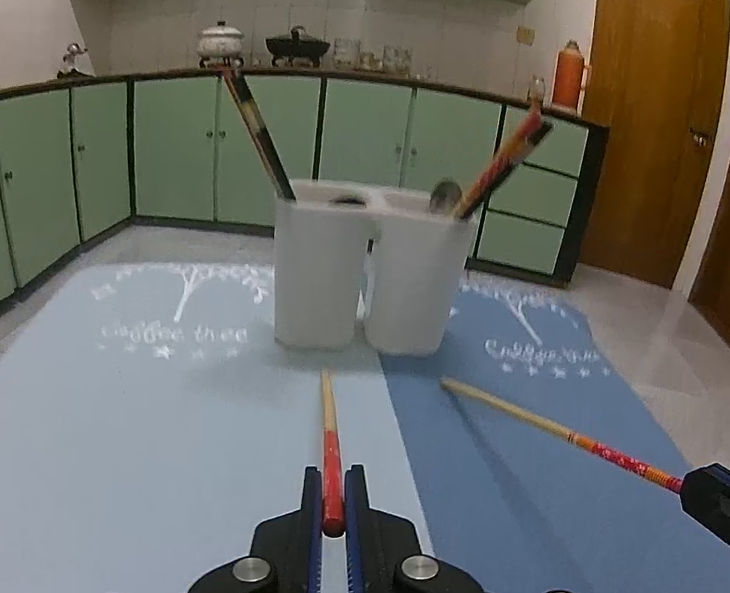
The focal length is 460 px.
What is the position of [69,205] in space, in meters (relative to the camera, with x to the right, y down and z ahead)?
(-1.193, -0.420, 1.580)

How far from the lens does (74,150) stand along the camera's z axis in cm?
154.8

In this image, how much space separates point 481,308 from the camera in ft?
1.58

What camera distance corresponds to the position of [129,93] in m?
1.84

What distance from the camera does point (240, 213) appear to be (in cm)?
206.4

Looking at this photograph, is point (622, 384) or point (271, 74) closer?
point (622, 384)

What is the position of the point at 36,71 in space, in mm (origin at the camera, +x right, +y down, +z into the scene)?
(-1605, -1227, 1674)

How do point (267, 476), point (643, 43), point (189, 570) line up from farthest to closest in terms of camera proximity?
point (643, 43), point (267, 476), point (189, 570)

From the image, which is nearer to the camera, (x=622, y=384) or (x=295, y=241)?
(x=295, y=241)

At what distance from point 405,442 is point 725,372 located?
2.08m

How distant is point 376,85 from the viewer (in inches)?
68.54

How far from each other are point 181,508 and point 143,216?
223.4 cm

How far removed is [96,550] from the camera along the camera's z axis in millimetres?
176

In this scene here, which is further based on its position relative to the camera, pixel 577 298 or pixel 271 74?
pixel 577 298

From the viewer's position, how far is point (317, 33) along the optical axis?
2.14 m

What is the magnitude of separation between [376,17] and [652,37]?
1.51m

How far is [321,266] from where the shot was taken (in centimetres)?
33.4

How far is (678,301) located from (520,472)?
2.69 m

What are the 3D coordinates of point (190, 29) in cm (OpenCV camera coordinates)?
(-94.6, -157.0, 216.8)

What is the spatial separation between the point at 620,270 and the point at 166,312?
2701 mm

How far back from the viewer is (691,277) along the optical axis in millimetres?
2289

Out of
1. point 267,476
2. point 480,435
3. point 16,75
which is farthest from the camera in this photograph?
point 16,75

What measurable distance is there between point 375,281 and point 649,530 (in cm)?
27.4
